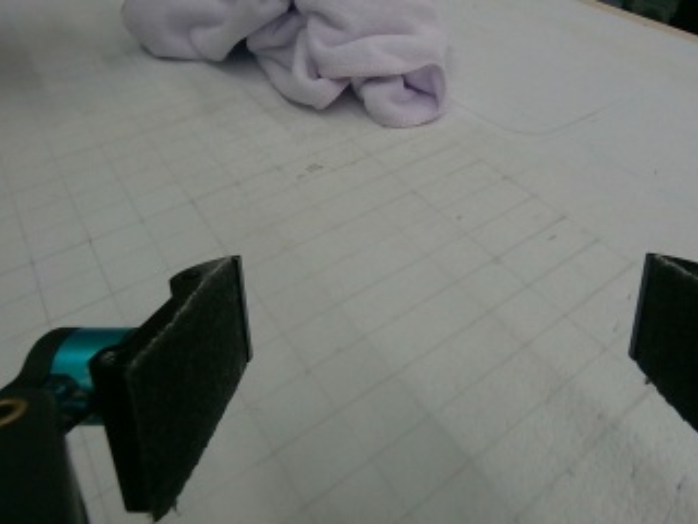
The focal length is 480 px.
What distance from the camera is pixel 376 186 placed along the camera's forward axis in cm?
24.2

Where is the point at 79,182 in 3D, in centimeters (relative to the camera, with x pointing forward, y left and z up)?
(25.5, 13.7, 4.1)

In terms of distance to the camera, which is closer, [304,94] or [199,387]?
[199,387]

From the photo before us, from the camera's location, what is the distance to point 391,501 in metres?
0.14

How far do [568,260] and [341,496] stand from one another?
0.14 meters

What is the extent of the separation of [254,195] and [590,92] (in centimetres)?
23.0

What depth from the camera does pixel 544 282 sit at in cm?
19.4

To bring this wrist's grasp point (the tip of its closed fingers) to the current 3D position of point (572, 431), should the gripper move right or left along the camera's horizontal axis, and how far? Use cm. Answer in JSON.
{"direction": "right", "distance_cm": 5.5}

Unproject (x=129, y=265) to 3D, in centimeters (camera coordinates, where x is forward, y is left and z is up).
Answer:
(21.2, 9.3, -0.1)

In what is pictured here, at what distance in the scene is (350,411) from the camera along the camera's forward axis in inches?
6.26

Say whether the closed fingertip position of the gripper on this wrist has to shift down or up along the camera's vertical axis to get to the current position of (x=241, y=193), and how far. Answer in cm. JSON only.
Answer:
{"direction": "up", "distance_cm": 4.1}

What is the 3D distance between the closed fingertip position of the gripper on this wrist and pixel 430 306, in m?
0.08

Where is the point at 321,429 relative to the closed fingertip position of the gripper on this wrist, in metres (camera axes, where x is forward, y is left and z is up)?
(0.044, 0.027, -0.048)

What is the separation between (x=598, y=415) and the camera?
15.2cm

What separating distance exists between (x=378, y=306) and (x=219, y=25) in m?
0.25

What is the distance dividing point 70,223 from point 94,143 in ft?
0.23

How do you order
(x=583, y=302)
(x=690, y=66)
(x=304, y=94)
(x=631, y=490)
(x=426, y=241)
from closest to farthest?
(x=631, y=490) < (x=583, y=302) < (x=426, y=241) < (x=304, y=94) < (x=690, y=66)

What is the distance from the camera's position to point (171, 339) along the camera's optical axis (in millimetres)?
74

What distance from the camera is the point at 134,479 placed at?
66 mm

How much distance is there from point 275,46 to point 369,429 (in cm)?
26.1

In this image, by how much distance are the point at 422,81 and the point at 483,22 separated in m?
0.15

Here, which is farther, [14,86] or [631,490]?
[14,86]

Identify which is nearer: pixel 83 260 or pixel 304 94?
pixel 83 260

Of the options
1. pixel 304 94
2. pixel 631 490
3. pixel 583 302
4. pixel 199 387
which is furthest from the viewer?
pixel 304 94

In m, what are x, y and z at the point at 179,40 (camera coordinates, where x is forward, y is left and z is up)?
(0.342, 0.118, 0.155)

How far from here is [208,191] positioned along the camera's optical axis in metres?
0.24

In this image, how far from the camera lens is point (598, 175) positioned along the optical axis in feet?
0.79
